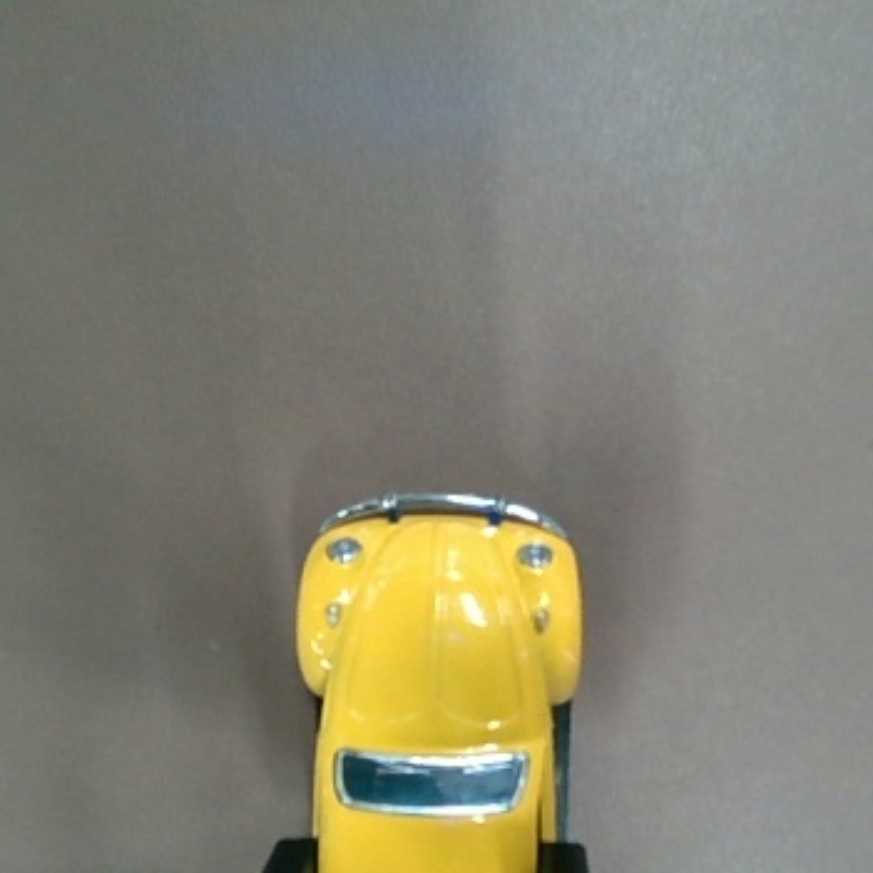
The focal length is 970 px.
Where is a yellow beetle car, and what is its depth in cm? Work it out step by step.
Position in the image: (431, 747)
Endpoints: (312, 797), (563, 797)
Size in the image = 563 − 312 = 251 px
Real size ≈ 3.9 cm
Distance = focal length × real size ÷ size in the image = 970 × 3.9 ÷ 251 = 15.1 cm
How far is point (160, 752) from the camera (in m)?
0.18
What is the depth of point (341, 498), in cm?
16.8
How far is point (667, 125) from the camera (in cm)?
15.7
